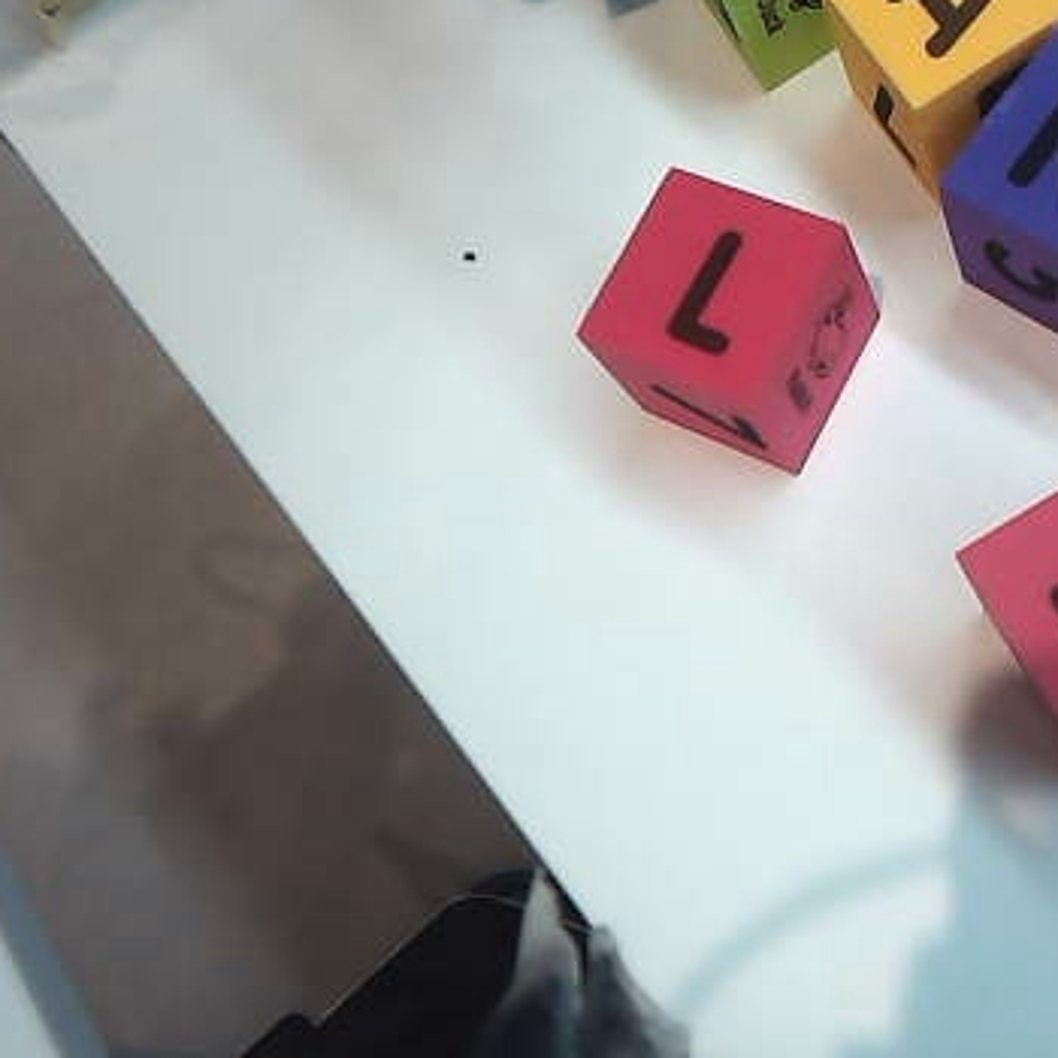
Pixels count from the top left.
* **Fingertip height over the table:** 0.24 metres
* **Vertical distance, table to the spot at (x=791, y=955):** 0.00 metres
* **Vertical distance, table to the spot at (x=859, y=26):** 0.05 metres
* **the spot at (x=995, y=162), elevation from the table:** 0.05 metres
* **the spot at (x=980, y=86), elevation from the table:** 0.04 metres
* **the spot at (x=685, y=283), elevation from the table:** 0.05 metres
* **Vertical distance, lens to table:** 0.33 metres
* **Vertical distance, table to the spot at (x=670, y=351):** 0.05 metres
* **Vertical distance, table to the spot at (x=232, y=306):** 0.00 metres
